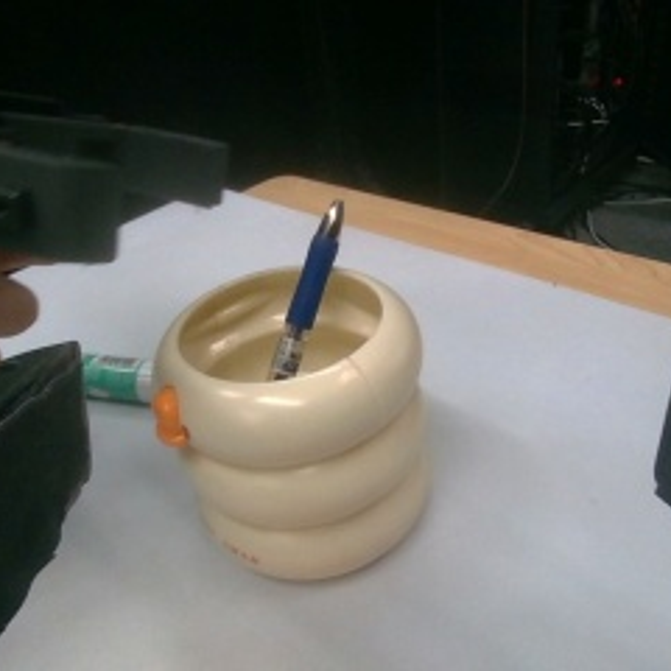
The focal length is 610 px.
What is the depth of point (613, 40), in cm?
174.8
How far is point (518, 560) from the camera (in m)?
0.239
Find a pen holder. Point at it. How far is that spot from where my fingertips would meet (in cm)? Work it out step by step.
Where the fingertips would meet: at (357, 370), depth ≈ 11.2 cm
Pen holder: at (303, 445), depth ≈ 19.8 cm
Ahead = object depth - fingertip depth = 19.8 - 11.2 = 8.6 cm
Right of the fingertips ≈ -1.1 cm
Down from the fingertips ≈ 3.0 cm
Distance = √(ahead² + right² + down²) = √(8.6² + (-1.1)² + 3.0²) = 9.2 cm
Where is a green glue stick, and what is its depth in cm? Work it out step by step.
Position in the image: (118, 376)
Opposite edges: (114, 401), (119, 357)
Apparent span = √((119 - 114)² + (401 - 357)²) = 44 px
Physical span ≈ 2.6 cm
Depth = focal length · physical span / apparent span = 610 · 2.6 / 44 = 36.0 cm
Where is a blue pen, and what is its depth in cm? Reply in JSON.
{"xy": [308, 300], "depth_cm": 23.4}
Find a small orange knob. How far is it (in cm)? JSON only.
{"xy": [171, 431], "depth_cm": 20.9}
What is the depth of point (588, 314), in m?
0.367
